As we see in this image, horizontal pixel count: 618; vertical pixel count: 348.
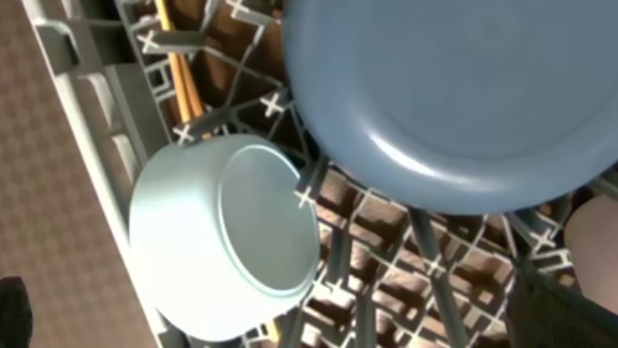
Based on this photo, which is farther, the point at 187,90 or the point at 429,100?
the point at 187,90

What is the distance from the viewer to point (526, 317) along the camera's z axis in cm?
9.3

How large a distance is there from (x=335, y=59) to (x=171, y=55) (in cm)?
13.4

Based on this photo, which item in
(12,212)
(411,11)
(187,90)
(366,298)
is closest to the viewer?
(411,11)

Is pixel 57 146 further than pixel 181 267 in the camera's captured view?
Yes

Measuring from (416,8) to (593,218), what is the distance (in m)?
0.165

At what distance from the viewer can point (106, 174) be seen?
263 millimetres

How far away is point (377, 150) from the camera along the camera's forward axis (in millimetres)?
241

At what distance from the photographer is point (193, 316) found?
0.767ft

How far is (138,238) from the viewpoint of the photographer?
22.8 centimetres

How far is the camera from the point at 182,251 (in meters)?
0.222

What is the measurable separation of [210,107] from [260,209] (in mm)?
112

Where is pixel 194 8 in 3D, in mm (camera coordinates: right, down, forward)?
(-80, -116, 320)

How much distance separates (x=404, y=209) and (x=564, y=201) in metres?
0.096

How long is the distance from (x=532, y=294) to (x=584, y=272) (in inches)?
8.67

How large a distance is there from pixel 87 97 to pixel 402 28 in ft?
0.580

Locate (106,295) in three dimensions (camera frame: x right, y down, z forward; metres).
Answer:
(-0.169, 0.101, 0.390)

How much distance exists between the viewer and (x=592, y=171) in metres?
0.243

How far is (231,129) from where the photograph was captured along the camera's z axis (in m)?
0.329

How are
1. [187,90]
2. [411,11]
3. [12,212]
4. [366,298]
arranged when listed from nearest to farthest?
[411,11]
[187,90]
[366,298]
[12,212]

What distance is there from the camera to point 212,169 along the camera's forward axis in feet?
0.758

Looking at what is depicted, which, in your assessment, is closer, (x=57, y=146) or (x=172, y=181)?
(x=172, y=181)

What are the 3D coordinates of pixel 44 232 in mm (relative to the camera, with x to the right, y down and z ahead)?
(-221, 49, 383)
